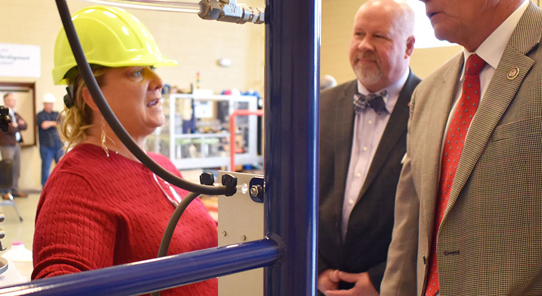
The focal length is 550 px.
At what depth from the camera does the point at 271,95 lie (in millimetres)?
629

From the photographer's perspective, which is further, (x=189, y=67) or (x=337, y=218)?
(x=189, y=67)

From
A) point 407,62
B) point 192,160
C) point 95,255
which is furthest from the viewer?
point 192,160

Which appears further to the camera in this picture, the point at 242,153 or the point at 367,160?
the point at 242,153

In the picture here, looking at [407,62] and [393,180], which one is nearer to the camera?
[393,180]

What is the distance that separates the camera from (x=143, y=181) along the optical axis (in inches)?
46.5

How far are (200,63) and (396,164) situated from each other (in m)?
8.36

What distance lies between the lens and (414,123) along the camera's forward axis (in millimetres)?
1511

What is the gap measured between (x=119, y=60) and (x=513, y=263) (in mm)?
899

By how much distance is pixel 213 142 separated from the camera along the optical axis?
29.2ft

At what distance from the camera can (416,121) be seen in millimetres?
1509

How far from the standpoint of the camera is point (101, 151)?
116 centimetres

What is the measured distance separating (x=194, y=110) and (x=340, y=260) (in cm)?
712

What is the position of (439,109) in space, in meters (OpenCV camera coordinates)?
(0.41, -0.09, 1.38)

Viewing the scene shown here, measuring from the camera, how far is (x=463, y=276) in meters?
1.16

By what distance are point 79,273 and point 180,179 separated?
0.23m

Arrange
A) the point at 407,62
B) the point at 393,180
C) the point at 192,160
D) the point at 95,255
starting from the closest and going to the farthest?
the point at 95,255 → the point at 393,180 → the point at 407,62 → the point at 192,160

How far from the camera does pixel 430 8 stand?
4.37ft

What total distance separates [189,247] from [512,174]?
656 mm

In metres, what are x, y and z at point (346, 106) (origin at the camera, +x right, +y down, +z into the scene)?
(0.27, -0.15, 2.03)

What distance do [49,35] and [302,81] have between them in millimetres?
8472

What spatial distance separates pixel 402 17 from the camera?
2103mm

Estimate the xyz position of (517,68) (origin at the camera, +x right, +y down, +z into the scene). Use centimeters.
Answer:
(50, -16, 117)
